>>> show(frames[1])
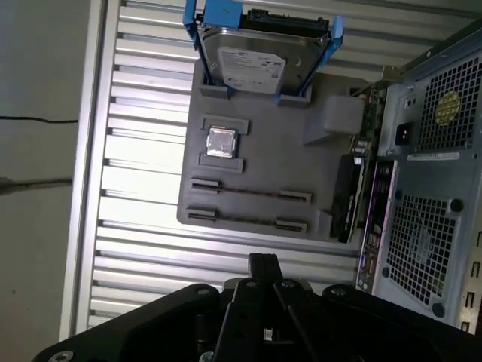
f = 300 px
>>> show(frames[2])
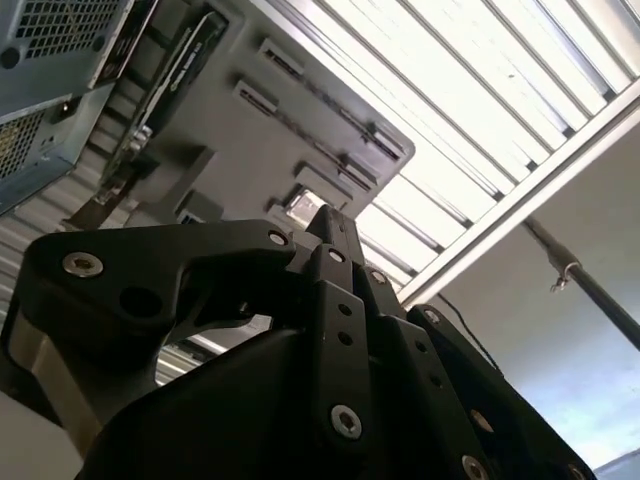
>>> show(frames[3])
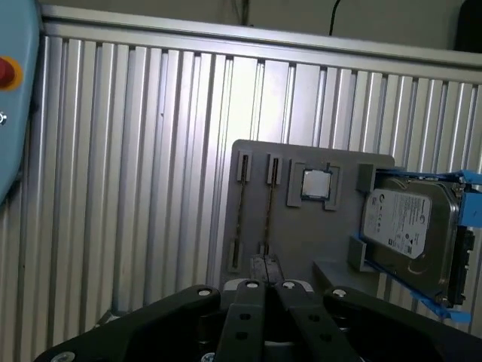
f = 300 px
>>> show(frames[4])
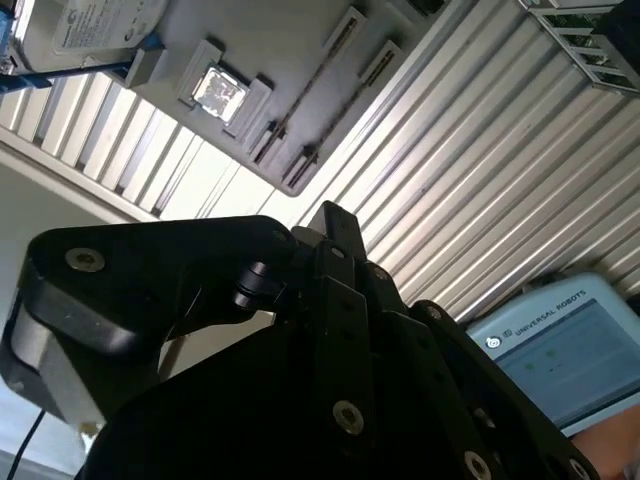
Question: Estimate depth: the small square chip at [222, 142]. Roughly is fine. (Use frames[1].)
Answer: 35 centimetres

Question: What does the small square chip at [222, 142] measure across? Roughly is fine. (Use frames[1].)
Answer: 4 centimetres

